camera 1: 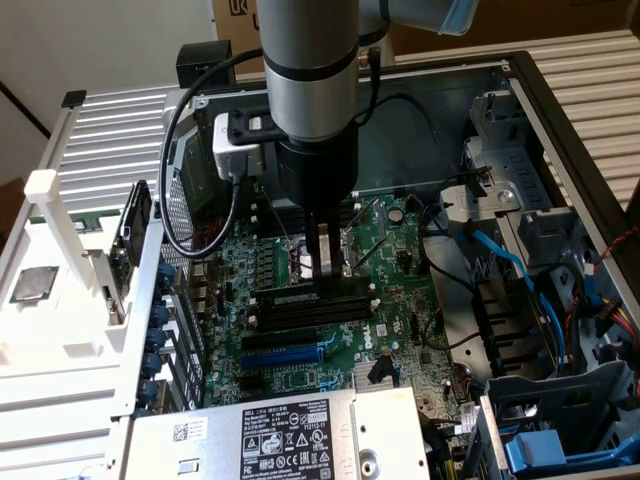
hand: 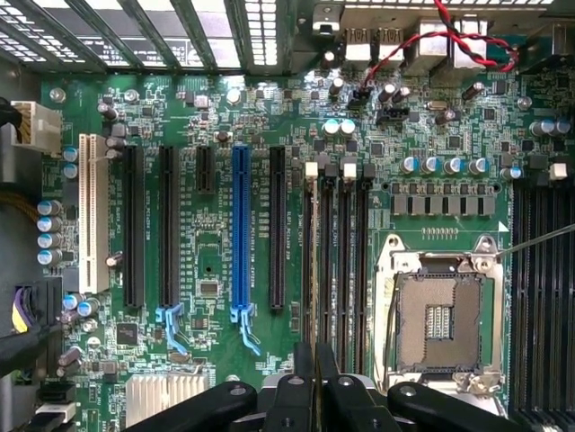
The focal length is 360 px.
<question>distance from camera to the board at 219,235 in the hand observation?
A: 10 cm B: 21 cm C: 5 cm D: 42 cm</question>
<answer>B</answer>
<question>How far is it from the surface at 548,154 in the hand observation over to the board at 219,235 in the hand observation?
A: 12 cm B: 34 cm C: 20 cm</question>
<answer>C</answer>
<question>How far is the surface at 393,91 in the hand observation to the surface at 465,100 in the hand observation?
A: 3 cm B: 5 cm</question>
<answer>B</answer>
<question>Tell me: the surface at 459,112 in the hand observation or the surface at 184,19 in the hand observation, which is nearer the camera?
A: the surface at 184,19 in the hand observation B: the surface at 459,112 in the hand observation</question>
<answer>A</answer>
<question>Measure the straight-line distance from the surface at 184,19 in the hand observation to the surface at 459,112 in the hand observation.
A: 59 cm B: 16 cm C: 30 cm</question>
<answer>B</answer>
